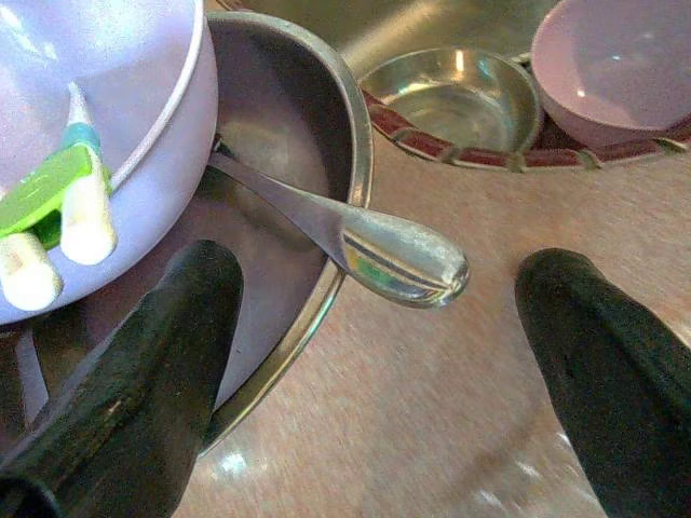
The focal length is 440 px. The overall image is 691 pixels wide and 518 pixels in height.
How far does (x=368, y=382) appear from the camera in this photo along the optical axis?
4.63 inches

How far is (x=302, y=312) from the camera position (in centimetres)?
11.2

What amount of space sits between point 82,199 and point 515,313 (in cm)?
10.4

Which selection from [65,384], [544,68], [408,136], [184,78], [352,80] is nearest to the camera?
[65,384]

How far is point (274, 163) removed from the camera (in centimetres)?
15.1

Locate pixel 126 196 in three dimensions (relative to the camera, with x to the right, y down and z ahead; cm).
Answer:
(-5.2, -1.5, 10.1)

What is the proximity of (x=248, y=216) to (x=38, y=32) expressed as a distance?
105mm

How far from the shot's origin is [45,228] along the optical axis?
8.4 cm

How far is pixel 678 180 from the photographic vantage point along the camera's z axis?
0.124 metres

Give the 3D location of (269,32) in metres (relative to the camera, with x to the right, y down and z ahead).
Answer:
(-0.026, -0.075, 0.142)

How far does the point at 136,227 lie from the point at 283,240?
0.149 feet

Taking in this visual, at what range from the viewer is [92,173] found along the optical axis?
0.085m

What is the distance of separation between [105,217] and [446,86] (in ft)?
1.064

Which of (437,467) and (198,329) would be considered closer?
(198,329)

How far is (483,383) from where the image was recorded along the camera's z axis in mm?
111

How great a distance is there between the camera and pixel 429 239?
3.62 inches

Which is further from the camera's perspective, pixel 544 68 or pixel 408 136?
pixel 544 68

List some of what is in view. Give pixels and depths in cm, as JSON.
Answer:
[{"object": "shallow steel pan", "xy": [314, 173], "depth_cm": 14.3}, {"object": "shiny teardrop spoon handle", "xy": [405, 264], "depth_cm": 9.1}]
